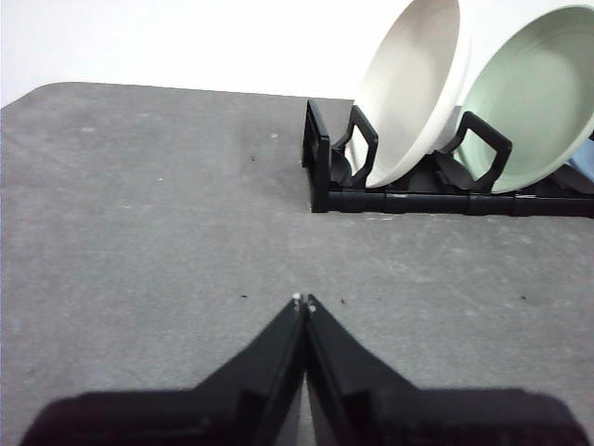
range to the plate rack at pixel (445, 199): 43.1 centimeters.
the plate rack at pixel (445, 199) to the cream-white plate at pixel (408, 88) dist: 12.5 centimeters.
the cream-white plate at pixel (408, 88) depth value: 45.1 centimeters.
